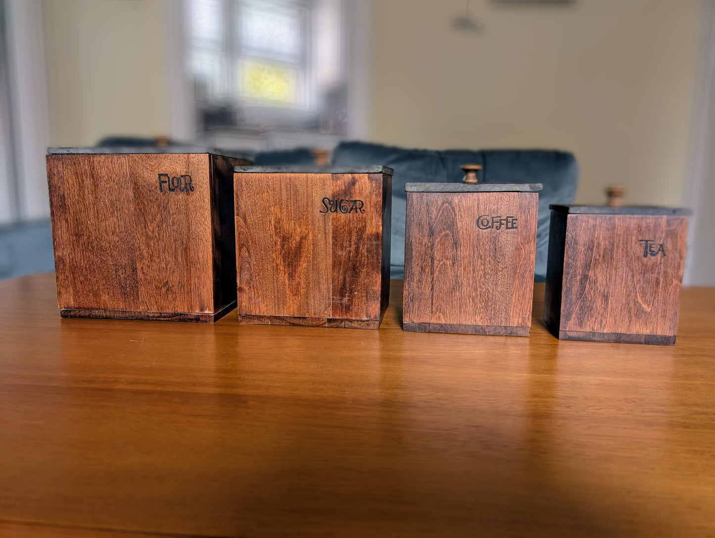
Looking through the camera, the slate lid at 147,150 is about 67.9cm away.
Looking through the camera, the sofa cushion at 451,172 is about 145.4cm away.
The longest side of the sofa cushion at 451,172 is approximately 59.3cm.
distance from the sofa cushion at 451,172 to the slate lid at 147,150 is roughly 90.7cm
